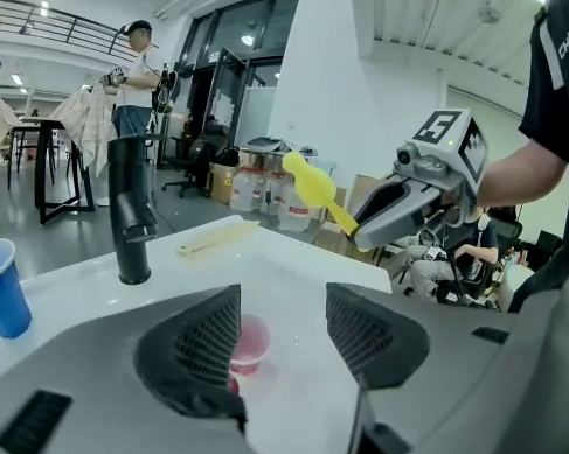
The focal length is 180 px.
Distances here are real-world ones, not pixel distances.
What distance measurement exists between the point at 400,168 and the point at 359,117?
2.358 meters

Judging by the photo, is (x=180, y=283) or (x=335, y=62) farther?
(x=335, y=62)

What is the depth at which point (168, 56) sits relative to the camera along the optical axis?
110.30 inches

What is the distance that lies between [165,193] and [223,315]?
2480 mm

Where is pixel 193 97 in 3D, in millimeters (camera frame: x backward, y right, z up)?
(-3032, -2066, 2821)

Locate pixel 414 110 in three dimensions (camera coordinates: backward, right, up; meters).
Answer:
(-1.630, 1.668, 1.437)

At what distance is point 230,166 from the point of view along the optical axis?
214.1 cm

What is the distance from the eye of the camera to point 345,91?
1.884 meters

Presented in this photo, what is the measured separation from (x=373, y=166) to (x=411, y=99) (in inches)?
41.32

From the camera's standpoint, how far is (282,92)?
2204 mm

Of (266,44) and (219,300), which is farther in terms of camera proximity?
(266,44)

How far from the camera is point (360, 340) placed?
0.242 ft

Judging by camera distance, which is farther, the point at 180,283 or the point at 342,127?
the point at 342,127

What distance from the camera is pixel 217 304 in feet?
0.253

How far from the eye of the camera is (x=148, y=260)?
0.233 meters

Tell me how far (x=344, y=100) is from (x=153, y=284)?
2.654 m

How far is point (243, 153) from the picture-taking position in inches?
85.55
